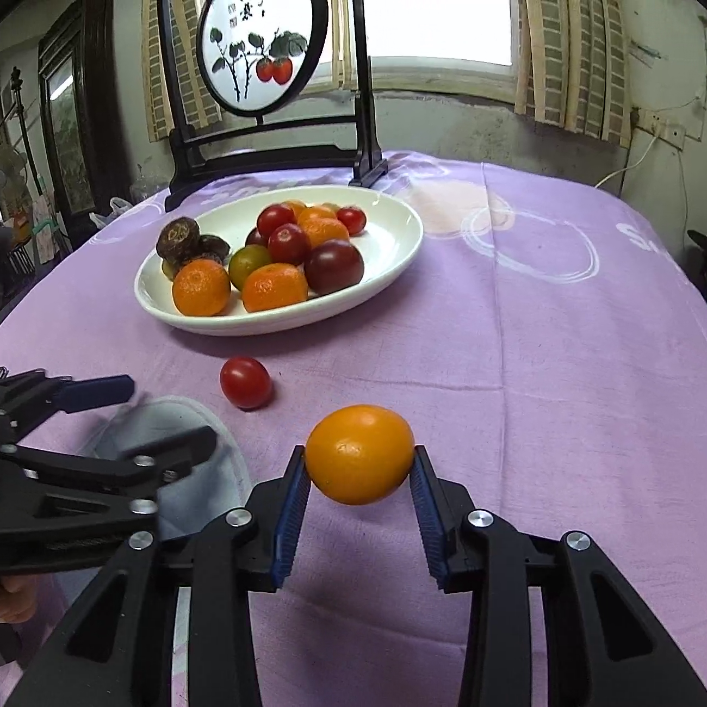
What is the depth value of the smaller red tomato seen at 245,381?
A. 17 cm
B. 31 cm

A. 17 cm

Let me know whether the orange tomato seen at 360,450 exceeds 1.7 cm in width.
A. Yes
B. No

A. Yes

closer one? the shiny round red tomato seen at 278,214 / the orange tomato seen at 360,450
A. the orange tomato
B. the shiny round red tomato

A. the orange tomato

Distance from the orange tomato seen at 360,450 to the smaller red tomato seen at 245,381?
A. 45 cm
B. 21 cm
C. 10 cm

C. 10 cm

